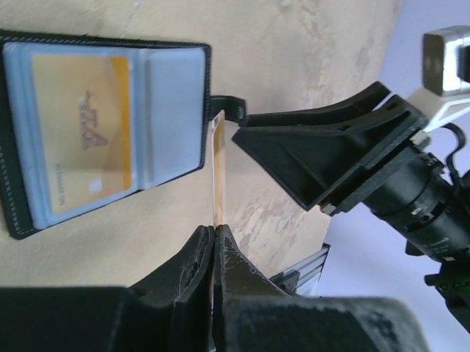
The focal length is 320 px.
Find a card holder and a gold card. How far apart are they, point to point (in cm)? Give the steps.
Card holder: pixel (168, 71), depth ≈ 21.3 cm
Gold card: pixel (82, 82), depth ≈ 16.8 cm
Offset in the image plane ≈ 4.3 cm
Depth offset = 21.3 − 16.8 = 4.5 cm
Straight-line distance = √(offset in the image plane² + depth offset²) = √(4.3² + 4.5²) = 6.2 cm
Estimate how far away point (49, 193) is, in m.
0.173
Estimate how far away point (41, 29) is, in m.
0.153
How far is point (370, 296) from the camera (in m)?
0.727
